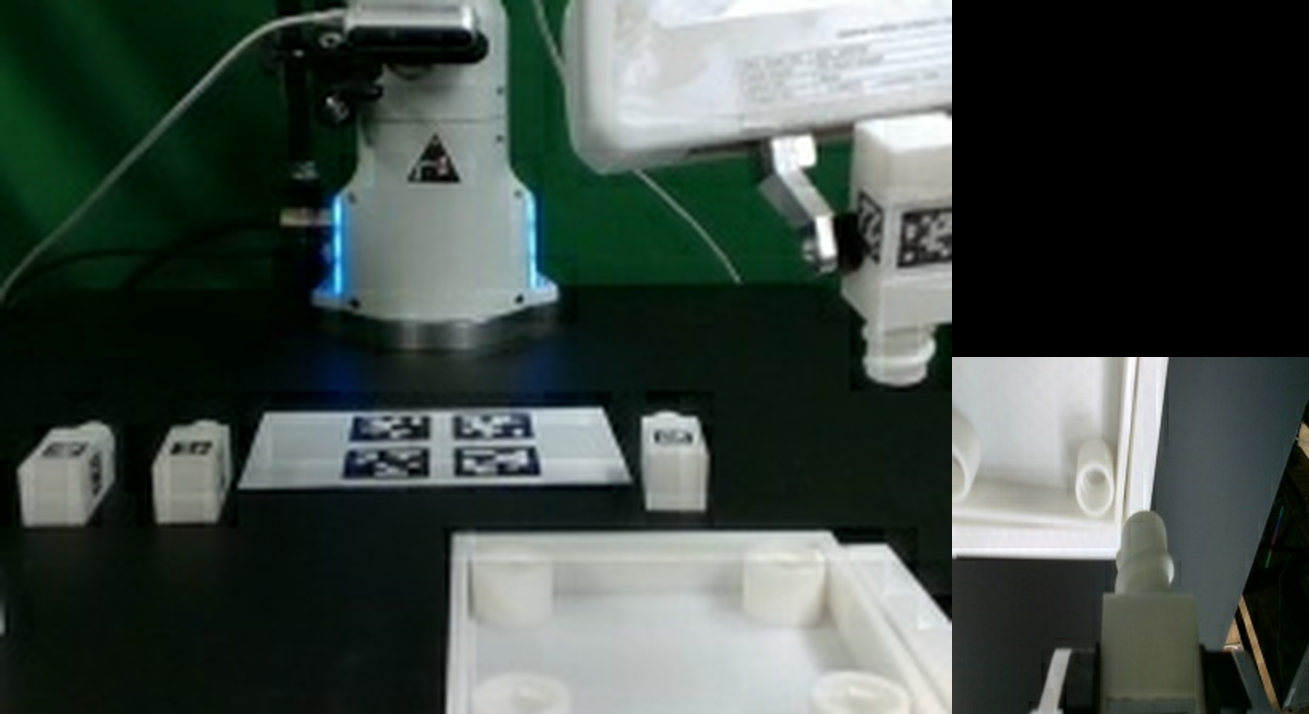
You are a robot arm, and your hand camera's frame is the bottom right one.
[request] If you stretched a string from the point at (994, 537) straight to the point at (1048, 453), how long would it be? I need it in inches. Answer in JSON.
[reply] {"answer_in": 2.5}
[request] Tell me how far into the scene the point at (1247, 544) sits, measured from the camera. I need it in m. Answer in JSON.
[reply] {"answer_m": 0.304}
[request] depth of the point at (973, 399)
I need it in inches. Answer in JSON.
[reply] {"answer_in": 8.0}
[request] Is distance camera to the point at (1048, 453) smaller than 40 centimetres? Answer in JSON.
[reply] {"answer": true}
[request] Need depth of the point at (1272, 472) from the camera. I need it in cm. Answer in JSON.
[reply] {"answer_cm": 26.9}
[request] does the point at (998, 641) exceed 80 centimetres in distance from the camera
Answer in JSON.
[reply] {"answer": false}
